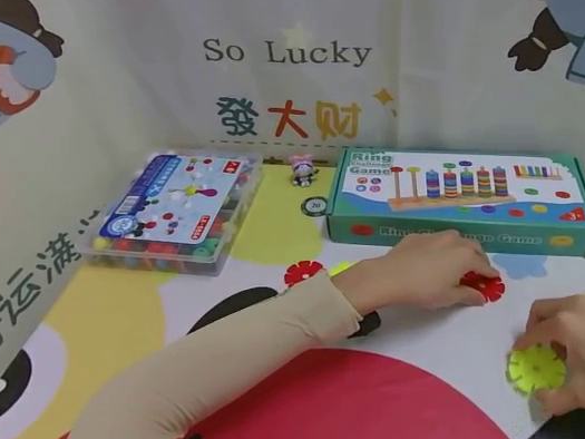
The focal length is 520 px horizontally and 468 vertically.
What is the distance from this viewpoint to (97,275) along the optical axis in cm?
64.0

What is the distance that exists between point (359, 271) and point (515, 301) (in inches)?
7.83

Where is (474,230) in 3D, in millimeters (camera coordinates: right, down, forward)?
(207, 15, 571)

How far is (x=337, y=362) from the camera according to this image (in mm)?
514

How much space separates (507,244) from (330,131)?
0.29 m

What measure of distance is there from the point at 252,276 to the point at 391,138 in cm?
28.3

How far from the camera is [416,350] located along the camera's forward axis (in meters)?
0.51

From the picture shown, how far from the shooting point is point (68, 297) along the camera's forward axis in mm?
625

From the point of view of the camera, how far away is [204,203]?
25.81 inches

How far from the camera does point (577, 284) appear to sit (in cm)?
54.1

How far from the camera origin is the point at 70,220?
78.8 centimetres

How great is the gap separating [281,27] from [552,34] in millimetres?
322

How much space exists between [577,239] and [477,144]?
7.40 inches

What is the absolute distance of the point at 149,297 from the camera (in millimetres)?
604

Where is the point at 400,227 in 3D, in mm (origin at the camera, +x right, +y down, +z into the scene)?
(127, 10, 596)

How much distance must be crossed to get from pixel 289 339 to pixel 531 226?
0.31 meters

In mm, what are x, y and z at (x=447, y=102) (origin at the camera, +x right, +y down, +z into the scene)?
(196, -165, 624)

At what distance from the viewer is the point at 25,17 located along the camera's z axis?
23.75 inches
